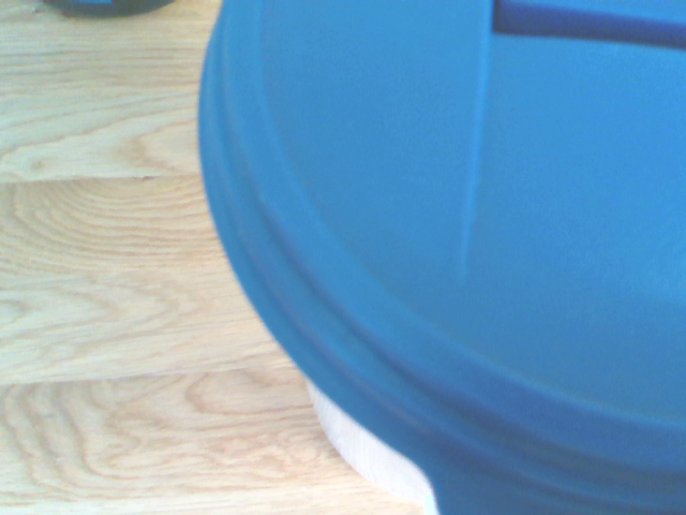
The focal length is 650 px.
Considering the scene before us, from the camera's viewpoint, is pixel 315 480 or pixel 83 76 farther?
pixel 83 76

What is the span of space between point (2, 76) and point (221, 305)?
16.9 centimetres

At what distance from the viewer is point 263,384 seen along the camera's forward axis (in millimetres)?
277

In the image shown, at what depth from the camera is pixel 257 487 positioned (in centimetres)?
26.2

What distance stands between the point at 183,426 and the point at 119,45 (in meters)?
0.200

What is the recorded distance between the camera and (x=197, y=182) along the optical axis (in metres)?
0.312

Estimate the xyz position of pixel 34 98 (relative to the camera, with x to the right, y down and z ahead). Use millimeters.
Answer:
(-155, -77, 329)

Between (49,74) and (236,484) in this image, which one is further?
(49,74)

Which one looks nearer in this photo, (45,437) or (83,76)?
(45,437)

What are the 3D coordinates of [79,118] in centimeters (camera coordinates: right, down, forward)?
(-13.1, -6.6, 32.5)

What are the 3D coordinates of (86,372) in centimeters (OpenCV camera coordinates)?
(-10.9, 5.1, 27.7)

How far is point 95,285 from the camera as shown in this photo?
29.2 cm

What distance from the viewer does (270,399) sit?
275 mm

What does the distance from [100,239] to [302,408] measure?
121 millimetres

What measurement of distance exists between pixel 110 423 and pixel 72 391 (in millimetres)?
22

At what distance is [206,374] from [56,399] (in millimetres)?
62

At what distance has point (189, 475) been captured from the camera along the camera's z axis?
0.263 metres

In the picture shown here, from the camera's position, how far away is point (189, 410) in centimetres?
27.2

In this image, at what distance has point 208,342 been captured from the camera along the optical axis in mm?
283

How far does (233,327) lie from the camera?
0.286m

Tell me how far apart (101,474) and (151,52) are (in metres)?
0.209
